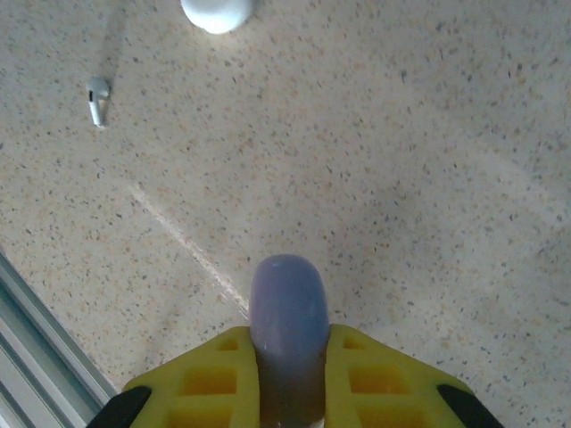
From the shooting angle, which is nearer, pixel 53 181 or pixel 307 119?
pixel 307 119

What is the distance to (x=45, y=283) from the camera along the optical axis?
268 mm

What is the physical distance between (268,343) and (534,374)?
0.181 m

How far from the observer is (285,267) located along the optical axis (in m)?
0.091

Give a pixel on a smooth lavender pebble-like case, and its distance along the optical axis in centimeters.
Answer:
(287, 308), 8.3 centimeters

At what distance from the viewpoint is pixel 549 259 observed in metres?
0.182

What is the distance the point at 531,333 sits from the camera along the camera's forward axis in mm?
185

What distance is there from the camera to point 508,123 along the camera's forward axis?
0.610 ft

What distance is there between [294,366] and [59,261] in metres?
0.256

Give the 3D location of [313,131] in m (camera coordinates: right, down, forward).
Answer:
(0.016, -0.053, 0.213)

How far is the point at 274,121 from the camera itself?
8.63 inches

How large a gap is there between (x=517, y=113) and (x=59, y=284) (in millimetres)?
326

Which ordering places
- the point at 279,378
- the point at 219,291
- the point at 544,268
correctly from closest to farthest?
the point at 279,378
the point at 544,268
the point at 219,291

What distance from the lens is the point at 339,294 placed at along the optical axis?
8.30 inches

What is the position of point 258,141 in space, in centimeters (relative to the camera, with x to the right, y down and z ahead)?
(-1.8, -4.9, 22.2)

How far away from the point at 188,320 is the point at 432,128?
19.6cm

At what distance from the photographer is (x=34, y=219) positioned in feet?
0.885

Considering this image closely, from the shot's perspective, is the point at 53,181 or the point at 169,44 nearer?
the point at 169,44
